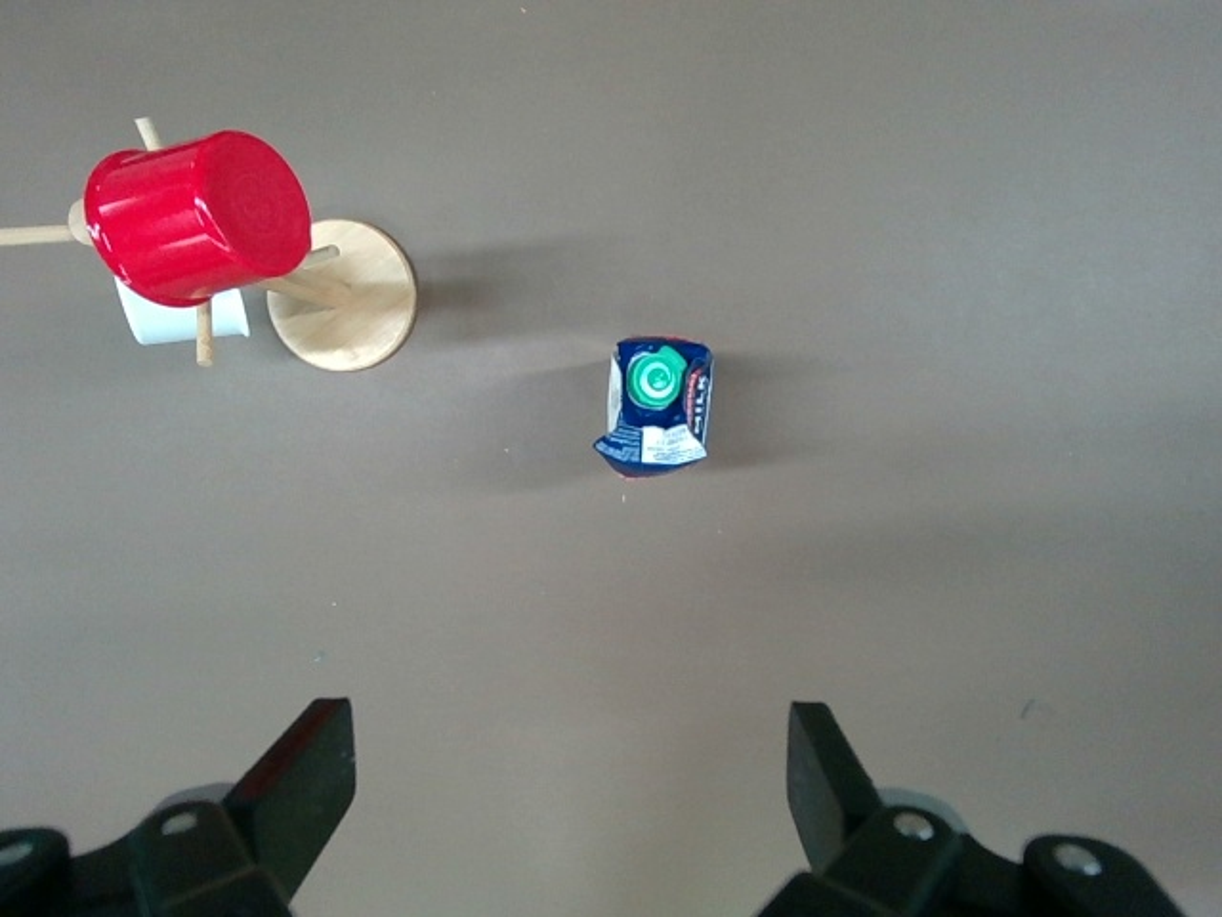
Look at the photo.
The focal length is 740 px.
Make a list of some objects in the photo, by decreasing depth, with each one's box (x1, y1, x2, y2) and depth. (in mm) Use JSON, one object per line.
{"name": "white mug", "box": [115, 279, 250, 346], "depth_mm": 459}
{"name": "crushed blue can", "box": [594, 336, 714, 478], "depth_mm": 430}
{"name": "red mug", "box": [84, 130, 311, 308], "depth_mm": 322}

